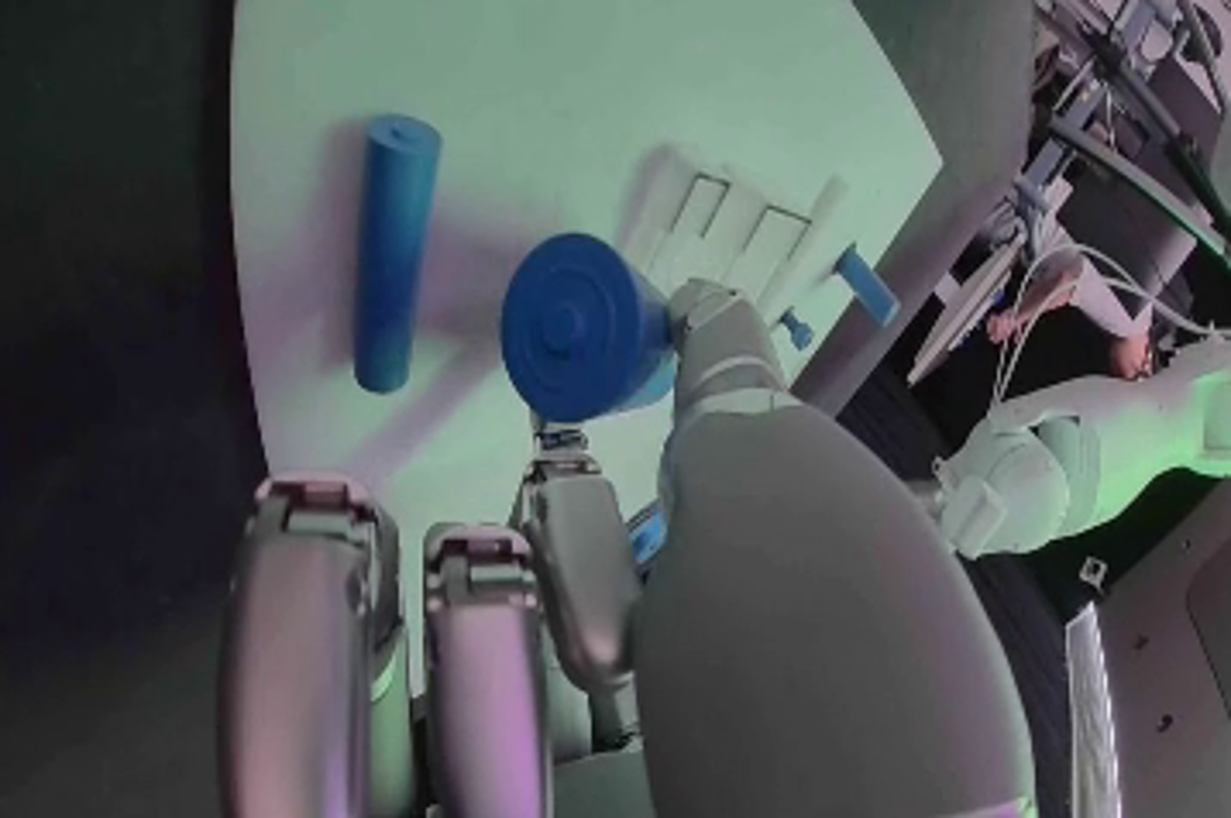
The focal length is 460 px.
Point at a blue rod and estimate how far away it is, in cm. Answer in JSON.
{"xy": [390, 249], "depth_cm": 7.7}
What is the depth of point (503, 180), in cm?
10.0
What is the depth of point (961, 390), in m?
2.241
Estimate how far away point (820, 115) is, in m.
0.157
